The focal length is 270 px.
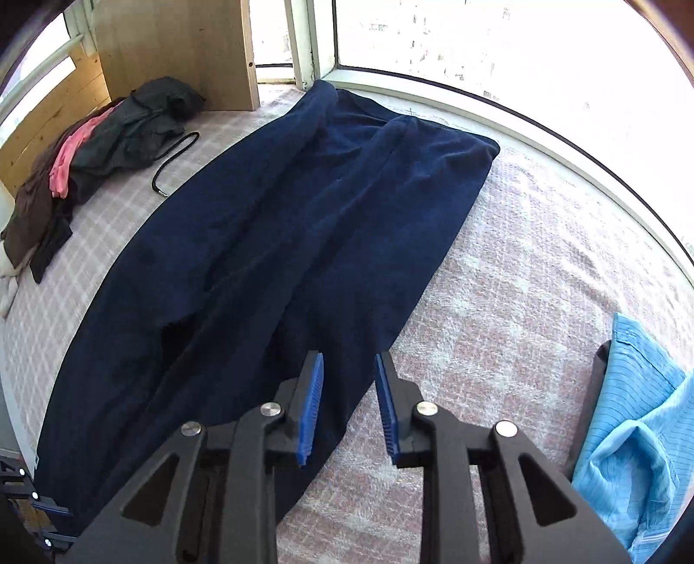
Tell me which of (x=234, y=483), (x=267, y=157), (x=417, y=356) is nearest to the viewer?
(x=234, y=483)

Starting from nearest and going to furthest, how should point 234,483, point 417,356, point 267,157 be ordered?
point 234,483
point 417,356
point 267,157

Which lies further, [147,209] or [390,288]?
[147,209]

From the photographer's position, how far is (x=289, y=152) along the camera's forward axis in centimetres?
24.5

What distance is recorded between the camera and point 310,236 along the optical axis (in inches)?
7.86

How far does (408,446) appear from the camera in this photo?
0.06 m

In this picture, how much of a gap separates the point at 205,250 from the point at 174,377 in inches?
4.18

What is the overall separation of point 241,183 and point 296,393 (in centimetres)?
21.8

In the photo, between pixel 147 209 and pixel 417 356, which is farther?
pixel 147 209

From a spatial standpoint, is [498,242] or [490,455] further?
[498,242]

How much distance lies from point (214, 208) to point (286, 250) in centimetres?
9.1

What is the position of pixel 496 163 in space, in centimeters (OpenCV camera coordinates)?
(18.2, -15.6, 26.3)

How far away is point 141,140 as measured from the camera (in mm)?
262

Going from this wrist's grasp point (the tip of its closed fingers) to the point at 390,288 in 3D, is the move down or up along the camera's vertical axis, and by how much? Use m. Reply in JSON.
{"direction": "up", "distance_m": 0.039}

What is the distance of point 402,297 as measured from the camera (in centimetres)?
18.8

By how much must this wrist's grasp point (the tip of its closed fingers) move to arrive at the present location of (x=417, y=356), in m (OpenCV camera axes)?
(0.048, 0.009, 0.051)

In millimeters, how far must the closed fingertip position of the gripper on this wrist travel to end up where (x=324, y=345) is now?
46

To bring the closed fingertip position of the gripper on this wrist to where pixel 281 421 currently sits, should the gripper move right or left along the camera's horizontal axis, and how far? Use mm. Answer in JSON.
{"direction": "left", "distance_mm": 21}

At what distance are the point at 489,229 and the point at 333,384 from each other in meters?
0.20

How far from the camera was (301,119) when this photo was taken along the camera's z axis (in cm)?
25.8

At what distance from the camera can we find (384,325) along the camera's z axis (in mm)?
178

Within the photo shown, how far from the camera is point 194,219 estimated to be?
0.21 meters

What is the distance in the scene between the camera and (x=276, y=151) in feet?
0.79

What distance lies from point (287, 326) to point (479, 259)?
16.7 centimetres

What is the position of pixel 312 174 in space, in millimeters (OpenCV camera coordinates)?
(-34, -114, 242)

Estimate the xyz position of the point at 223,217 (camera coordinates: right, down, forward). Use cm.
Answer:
(-11.1, -6.6, 21.5)

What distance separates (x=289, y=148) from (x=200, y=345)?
208mm
